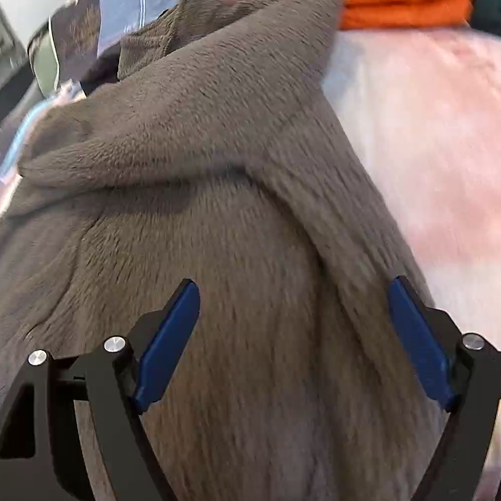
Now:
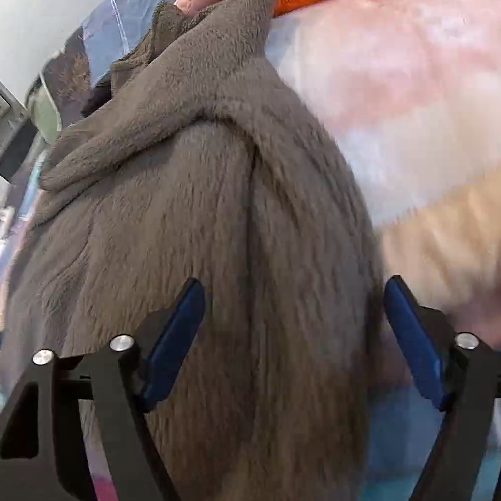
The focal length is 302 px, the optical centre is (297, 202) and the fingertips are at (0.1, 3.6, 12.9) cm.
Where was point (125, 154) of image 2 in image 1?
[126, 182]
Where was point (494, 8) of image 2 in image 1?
out of view
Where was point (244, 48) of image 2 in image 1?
[304, 82]
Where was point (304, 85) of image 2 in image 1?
[376, 163]
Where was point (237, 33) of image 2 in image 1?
[296, 56]
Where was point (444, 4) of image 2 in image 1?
out of view
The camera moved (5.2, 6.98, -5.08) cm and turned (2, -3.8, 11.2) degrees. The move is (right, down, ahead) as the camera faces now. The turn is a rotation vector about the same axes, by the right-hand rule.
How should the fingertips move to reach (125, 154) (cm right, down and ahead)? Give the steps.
In image 1: (126, 182)
Lens distortion: too large to triangulate
Depth ~ 25.5 cm
Right of the camera ~ -16.6 cm
Down from the camera ~ -4.7 cm
From the fingertips = (right, down, depth) - fingertips = (-16.6, -4.7, 25.5) - (0.1, 3.6, 12.9) = (-16.7, -8.3, 12.6) cm
Is that point where the fingertips would close? no
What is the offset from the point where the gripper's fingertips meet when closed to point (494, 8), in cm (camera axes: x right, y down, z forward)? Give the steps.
In image 1: out of view, so can't triangulate
Depth ~ 17.6 cm
Right of the camera ~ 16.9 cm
Down from the camera ~ -16.7 cm
From the fingertips = (right, down, depth) - fingertips = (16.9, -16.7, 17.6) - (0.1, 3.6, 12.9) = (16.8, -20.3, 4.7) cm
Is that point where the fingertips would close? no
